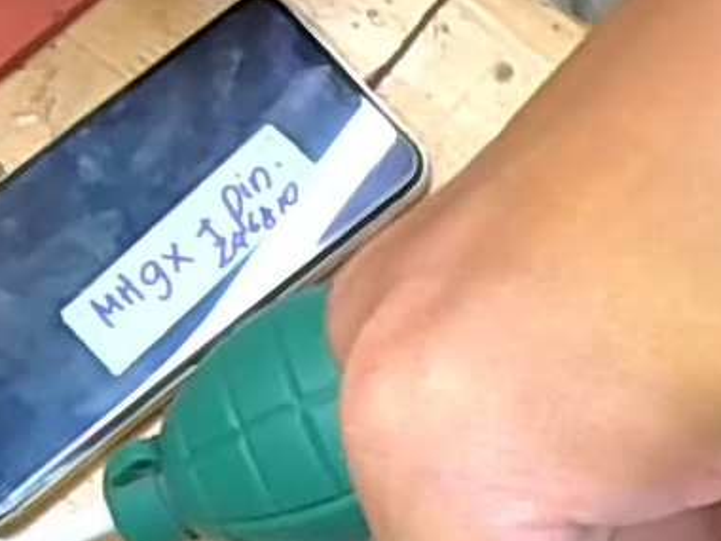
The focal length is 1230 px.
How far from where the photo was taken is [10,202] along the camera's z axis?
1.084ft

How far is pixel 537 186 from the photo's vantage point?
13.2 centimetres

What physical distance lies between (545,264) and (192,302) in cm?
20.7

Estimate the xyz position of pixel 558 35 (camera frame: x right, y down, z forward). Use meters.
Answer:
(0.057, -0.067, 0.358)

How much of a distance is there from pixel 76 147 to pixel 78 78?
27 millimetres

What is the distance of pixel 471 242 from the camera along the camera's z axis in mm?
133

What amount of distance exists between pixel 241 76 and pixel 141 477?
118mm

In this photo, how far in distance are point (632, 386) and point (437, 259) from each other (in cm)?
2.7

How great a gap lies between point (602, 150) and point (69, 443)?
0.21 metres

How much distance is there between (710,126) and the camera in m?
0.12

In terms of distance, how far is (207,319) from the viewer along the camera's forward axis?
0.32m

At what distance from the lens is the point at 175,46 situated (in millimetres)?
353

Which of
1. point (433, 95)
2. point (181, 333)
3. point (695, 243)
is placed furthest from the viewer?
point (433, 95)

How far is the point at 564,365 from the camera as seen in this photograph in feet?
0.40

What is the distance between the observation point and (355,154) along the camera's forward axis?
33.4 cm

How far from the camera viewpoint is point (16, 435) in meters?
0.31

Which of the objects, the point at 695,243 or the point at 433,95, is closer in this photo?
the point at 695,243

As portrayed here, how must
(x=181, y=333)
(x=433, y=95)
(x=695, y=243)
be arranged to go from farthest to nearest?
(x=433, y=95) → (x=181, y=333) → (x=695, y=243)

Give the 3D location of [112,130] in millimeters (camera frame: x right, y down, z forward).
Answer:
(-68, -38, 338)

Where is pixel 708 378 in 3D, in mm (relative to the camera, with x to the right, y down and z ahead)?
(34, 11, 121)

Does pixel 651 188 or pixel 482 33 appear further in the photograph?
pixel 482 33

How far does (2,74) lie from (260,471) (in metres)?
0.15
